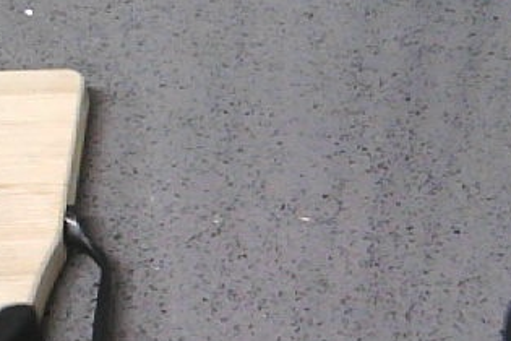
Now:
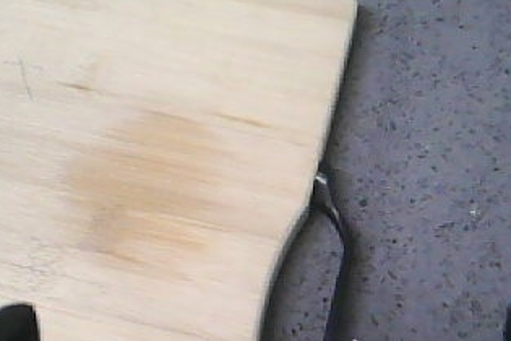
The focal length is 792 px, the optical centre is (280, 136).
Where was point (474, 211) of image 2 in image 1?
[217, 220]
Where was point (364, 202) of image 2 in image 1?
[118, 236]
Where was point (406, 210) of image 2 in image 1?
[158, 233]
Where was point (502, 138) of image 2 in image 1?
[230, 161]
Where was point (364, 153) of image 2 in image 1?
[112, 197]
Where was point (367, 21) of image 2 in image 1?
[99, 98]
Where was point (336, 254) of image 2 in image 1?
[98, 283]
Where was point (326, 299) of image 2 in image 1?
[93, 321]
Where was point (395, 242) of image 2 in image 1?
[151, 261]
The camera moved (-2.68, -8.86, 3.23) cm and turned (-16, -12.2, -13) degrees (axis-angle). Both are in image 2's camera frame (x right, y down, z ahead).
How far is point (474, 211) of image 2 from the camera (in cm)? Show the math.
Match in image 1: (217, 220)
Lens distortion: small
Corrected for the turn = (217, 220) rotated by (16, 12.2, 13) degrees = (394, 1)
Parallax in y = 1 - 211 = -210 px
Pixels from centre = 1 - 136 = -135 px
Depth = (focal length × move down - pixels from centre × move ahead) / parallax = (792 × (-8.86) - (-135) × 3.23) / (-210) = (-7017.12 - (-436.05)) / (-210) = -6581.07 / (-210) = 31.3 cm
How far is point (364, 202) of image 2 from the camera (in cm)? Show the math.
Match in image 1: (118, 236)
Lens distortion: small
Corrected for the turn = (118, 236) rotated by (16, 12.2, 13) degrees = (295, -5)
Parallax in y = -5 - 202 = -207 px
Pixels from centre = -5 - 136 = -141 px
Depth = (focal length × move down - pixels from centre × move ahead) / parallax = (792 × (-8.86) - (-141) × 3.23) / (-207) = (-7017.12 - (-455.43)) / (-207) = -6561.69 / (-207) = 31.7 cm
